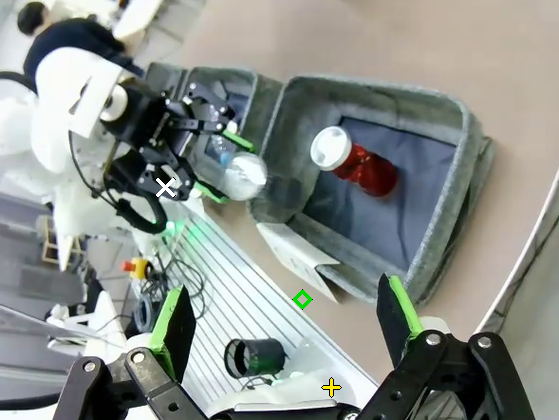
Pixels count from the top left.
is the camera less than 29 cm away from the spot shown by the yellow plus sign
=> Nope.
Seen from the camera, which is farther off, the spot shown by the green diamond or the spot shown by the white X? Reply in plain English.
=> The spot shown by the green diamond is deeper.
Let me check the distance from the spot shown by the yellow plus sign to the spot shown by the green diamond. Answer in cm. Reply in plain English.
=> Just about 17.7 cm.
